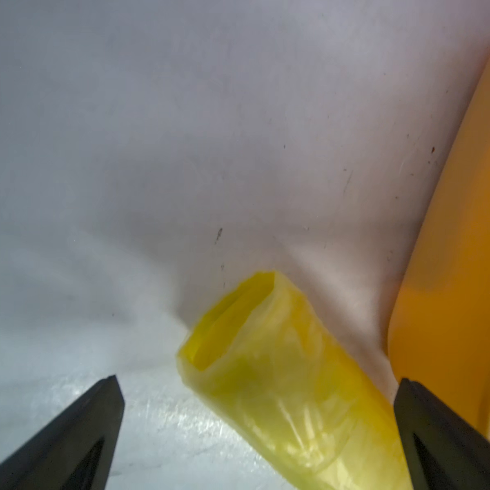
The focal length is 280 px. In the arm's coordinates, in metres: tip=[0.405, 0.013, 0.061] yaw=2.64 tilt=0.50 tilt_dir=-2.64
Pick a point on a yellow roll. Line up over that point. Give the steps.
Yellow roll: at (263, 363)
Going straight down, the gripper lands at: (270, 397)
Gap right in the picture ≈ -0.003 m
Gap up in the picture ≈ 0.012 m
Picture right, in the arm's axes = (cos(yaw), sin(yaw)) = (cos(2.64), sin(2.64)) = (-0.877, 0.481)
Picture up, in the arm's axes = (-sin(yaw), cos(yaw)) = (-0.481, -0.877)
Move = gap right × picture right + gap up × picture up = -0.003 × (-0.877, 0.481) + 0.012 × (-0.481, -0.877) = (-0.003, -0.012) m
Goal = tip + move = (0.405, 0.013) + (-0.003, -0.012) = (0.402, 0.001) m
Distance to move = √((-0.003)² + (-0.012)²) = 0.012 m
Lined up to begin with (within 0.02 m)? 0.012 < 0.02, so yes
